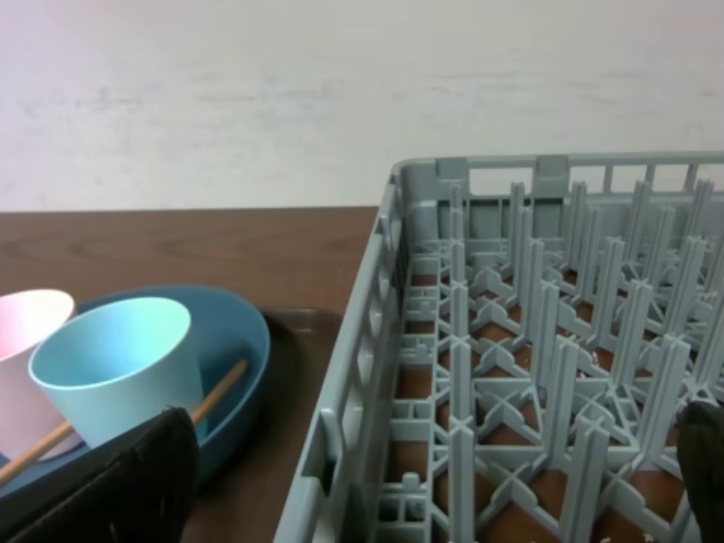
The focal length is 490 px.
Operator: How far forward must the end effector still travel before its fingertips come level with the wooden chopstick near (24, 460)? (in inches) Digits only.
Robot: 4.3
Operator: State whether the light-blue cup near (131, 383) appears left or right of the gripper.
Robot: left
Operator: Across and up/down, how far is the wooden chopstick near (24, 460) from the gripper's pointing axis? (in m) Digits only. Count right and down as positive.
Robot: -0.204, 0.119
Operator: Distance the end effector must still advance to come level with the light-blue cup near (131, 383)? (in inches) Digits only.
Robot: 4.7
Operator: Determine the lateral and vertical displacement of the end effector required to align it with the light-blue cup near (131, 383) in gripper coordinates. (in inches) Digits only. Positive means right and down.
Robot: -5.7, 3.0
